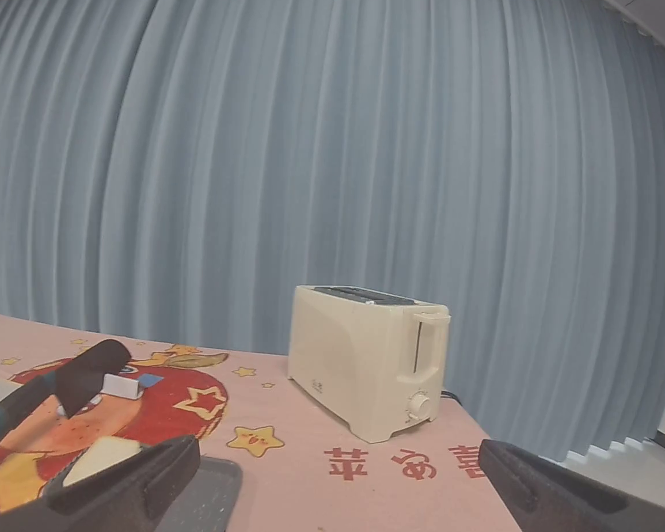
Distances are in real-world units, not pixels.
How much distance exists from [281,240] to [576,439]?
6.061 ft

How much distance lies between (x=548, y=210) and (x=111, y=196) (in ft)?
5.878

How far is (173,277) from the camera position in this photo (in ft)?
3.517

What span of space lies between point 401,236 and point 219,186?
2.295 feet

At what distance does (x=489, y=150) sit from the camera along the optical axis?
3.627 ft

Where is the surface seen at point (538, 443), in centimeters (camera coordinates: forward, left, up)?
(116.4, -105.6, -88.6)

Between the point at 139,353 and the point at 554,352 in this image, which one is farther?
the point at 554,352

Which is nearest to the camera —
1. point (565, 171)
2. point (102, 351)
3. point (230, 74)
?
point (102, 351)

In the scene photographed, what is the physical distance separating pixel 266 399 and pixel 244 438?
10.1cm

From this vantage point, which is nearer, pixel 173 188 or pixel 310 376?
pixel 310 376

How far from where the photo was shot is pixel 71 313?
102.8cm

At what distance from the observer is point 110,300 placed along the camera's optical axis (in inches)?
40.07

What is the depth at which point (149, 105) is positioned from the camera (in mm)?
1031

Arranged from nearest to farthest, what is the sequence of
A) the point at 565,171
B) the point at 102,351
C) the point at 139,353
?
the point at 102,351
the point at 139,353
the point at 565,171

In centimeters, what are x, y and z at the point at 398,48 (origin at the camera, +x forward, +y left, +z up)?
(106.6, -26.2, 89.7)

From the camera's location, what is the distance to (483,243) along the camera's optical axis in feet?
3.655

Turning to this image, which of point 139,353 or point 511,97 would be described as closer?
point 139,353

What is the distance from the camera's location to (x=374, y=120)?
1063 mm

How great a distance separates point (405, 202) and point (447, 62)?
2.149ft

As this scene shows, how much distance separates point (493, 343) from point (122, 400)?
1253 millimetres

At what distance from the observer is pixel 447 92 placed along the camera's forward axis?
1.083 meters

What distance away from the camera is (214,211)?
1.052 m

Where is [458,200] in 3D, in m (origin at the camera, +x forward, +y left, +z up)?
(1.098, -0.482, 0.259)
